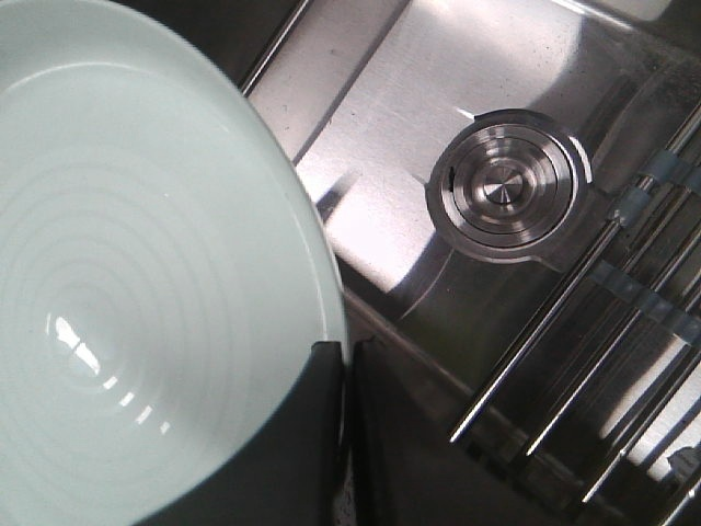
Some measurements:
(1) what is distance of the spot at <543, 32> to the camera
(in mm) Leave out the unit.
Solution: 461
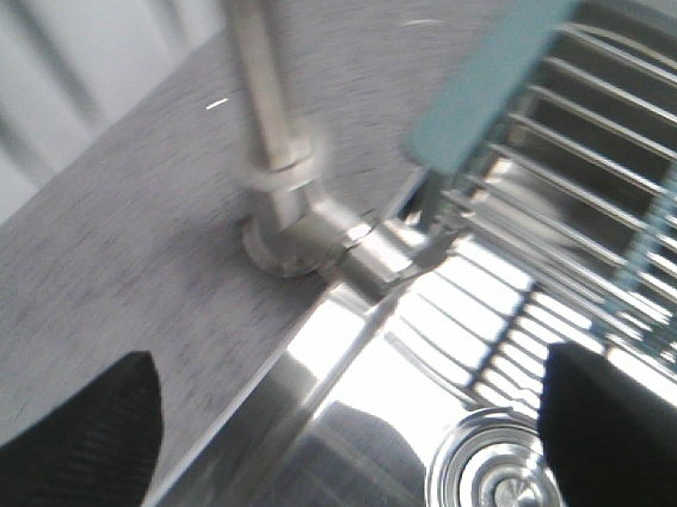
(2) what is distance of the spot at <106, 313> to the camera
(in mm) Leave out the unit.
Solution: 318
